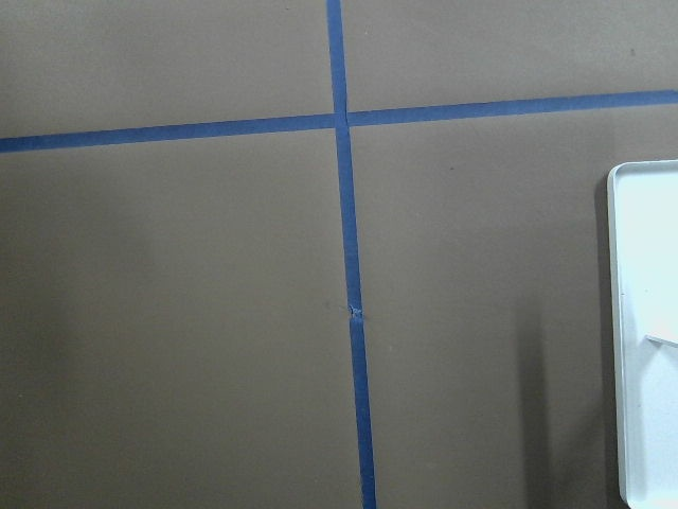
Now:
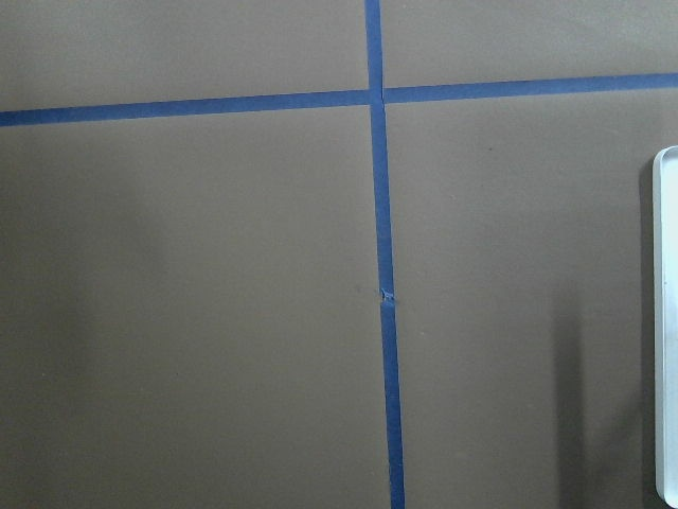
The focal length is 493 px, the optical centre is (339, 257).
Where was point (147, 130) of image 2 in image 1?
[121, 156]
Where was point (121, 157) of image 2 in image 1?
[96, 182]
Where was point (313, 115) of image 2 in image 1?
[280, 138]
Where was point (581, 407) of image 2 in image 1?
[545, 416]
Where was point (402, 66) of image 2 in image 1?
[365, 91]
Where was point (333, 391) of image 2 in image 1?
[305, 405]
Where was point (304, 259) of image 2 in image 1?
[275, 277]
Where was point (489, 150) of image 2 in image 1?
[450, 169]
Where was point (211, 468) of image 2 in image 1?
[187, 482]
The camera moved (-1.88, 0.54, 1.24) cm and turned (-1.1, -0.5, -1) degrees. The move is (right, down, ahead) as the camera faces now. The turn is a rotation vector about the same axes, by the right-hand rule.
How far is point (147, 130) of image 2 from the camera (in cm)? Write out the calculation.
Same point in image 1: (121, 156)
Lens distortion: small
Without the rotation = (121, 156) rotated by (1.1, 0.5, 1) degrees = (127, 143)
Shift in x = 127 - 147 = -20 px
Pixels from centre = 127 - 339 = -212 px
Depth = (focal length · move right - pixels from centre · move ahead) / shift = (493 · (-1.88) - (-212) · 1.24) / (-20) = (-926.84 - (-262.88)) / (-20) = -663.96 / (-20) = 33.2 cm
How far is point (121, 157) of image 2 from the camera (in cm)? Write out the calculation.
Same point in image 1: (96, 182)
Lens distortion: small
Without the rotation = (96, 182) rotated by (1.1, 0.5, 1) degrees = (102, 168)
Shift in x = 102 - 121 = -19 px
Pixels from centre = 102 - 339 = -237 px
Depth = (focal length · move right - pixels from centre · move ahead) / shift = (493 · (-1.88) - (-237) · 1.24) / (-19) = (-926.84 - (-293.88)) / (-19) = -632.96 / (-19) = 33.3 cm
